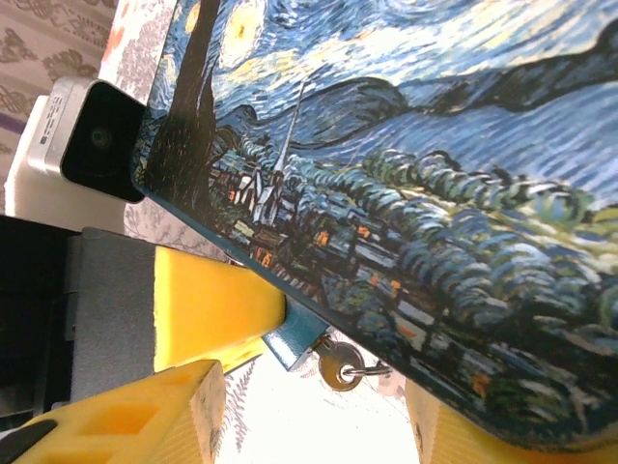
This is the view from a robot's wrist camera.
What's the depth of the small teal padlock at x=288, y=345 in this frame? Measure in inches. Use a full sentence. Answer: Seen from the camera, the small teal padlock at x=288, y=345 lies at a depth of 4.5 inches.
What's the depth of the spot at x=350, y=145 in this frame? Measure in inches. Use a full sentence. Answer: Seen from the camera, the spot at x=350, y=145 lies at a depth of 3.0 inches.
What's the depth of the spot at x=158, y=359 in this frame? Measure in inches. Use a full sentence. Answer: Seen from the camera, the spot at x=158, y=359 lies at a depth of 3.8 inches.
What's the depth of the spot at x=263, y=255 in this frame? Measure in inches. Use a full sentence. Answer: Seen from the camera, the spot at x=263, y=255 lies at a depth of 3.5 inches.
